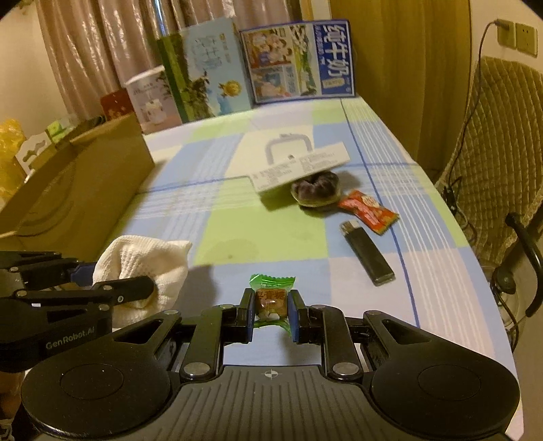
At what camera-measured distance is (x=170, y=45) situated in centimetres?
47.7

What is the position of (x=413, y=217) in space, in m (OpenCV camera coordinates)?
(0.171, -0.020, 0.270)

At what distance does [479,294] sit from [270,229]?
9.61 inches

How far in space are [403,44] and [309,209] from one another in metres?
0.688

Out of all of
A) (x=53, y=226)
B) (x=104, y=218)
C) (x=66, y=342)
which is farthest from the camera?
(x=104, y=218)

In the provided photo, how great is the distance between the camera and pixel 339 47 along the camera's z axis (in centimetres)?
49.7

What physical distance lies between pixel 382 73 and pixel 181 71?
58.8cm

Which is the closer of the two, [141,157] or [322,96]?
[141,157]

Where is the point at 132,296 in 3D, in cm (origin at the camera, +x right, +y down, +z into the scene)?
(-10.2, 4.6, 16.4)

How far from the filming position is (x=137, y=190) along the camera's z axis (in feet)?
1.418

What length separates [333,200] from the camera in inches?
11.30

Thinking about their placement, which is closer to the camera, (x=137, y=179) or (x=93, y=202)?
(x=93, y=202)

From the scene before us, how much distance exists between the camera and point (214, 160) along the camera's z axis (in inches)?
17.75

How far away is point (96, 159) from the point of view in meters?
0.313

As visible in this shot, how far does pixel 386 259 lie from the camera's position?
0.238m

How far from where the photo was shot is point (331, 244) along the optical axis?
10.50 inches

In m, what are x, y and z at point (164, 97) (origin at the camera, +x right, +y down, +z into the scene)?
(-0.296, -0.383, 0.588)

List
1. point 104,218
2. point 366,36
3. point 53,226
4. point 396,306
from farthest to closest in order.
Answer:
1. point 366,36
2. point 104,218
3. point 53,226
4. point 396,306

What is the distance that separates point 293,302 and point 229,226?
211mm

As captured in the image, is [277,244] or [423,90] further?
[423,90]

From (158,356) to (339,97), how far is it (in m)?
0.708

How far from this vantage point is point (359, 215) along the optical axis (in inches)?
10.95

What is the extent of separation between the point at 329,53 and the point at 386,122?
1.094 feet
